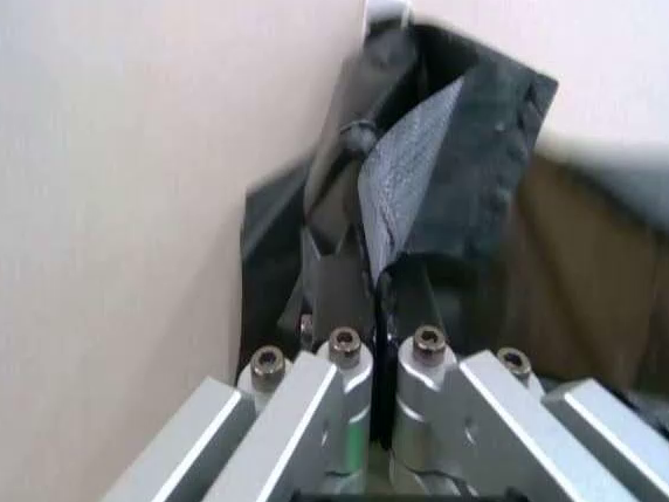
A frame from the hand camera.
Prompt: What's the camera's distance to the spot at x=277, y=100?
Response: 14.2 inches

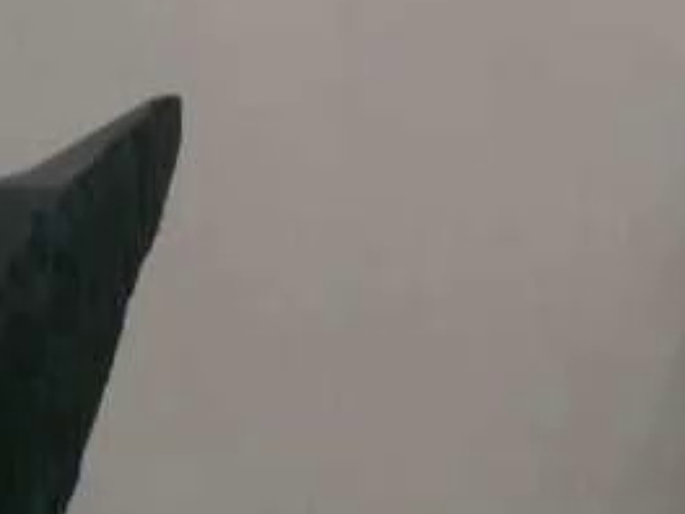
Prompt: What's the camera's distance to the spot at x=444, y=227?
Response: 17.4 inches

